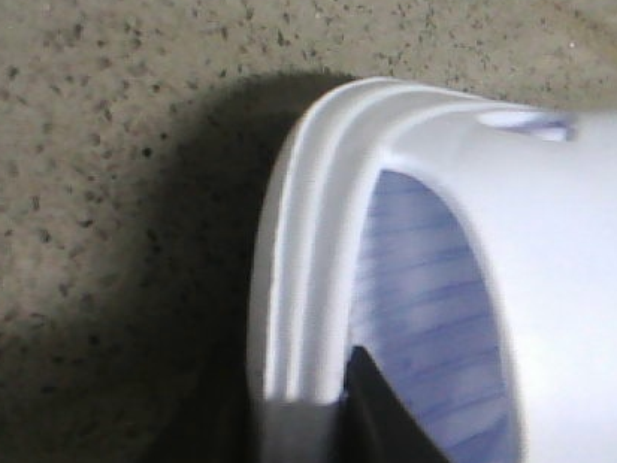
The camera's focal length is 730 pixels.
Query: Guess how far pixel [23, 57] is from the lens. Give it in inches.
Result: 4.6 in from the camera.
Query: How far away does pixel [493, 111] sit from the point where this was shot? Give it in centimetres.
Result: I'd estimate 14.2 cm.
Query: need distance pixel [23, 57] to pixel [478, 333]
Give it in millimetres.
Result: Straight line: 95 mm.
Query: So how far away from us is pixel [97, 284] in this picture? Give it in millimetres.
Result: Depth: 123 mm.
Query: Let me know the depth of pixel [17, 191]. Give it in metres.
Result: Depth: 0.113 m.
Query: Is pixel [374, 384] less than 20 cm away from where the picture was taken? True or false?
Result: true
